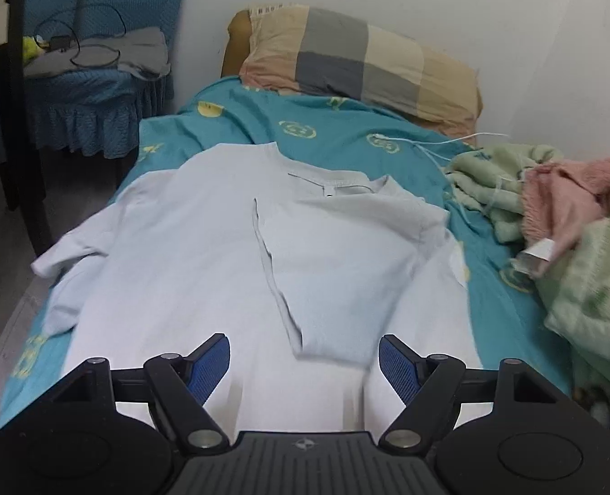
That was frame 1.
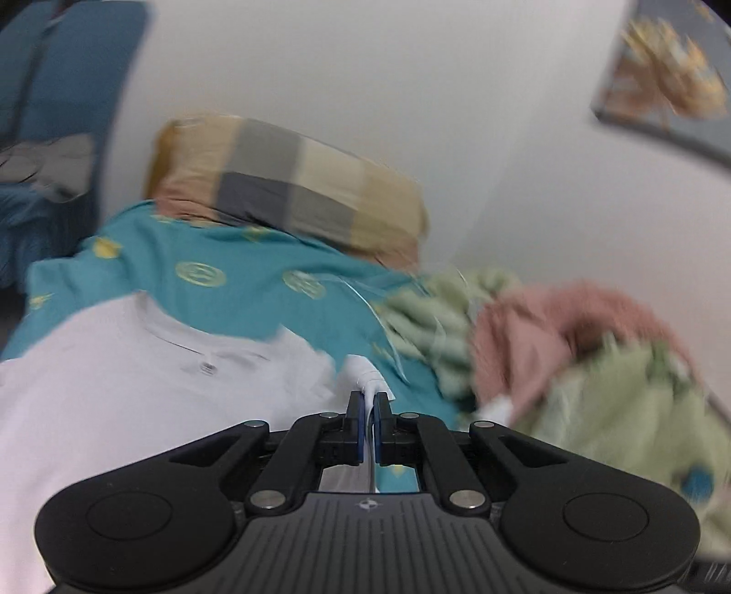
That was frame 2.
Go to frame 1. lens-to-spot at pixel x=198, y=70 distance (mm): 1031
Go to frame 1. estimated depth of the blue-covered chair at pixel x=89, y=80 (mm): 623
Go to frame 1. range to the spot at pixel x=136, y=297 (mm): 251
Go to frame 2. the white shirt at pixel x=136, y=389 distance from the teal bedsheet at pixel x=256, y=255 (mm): 375
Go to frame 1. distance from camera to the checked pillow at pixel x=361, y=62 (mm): 784
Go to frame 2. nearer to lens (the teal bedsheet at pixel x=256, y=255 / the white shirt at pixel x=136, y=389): white shirt
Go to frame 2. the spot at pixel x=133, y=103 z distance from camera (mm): 671
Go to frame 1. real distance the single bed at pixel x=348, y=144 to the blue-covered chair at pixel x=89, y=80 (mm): 636
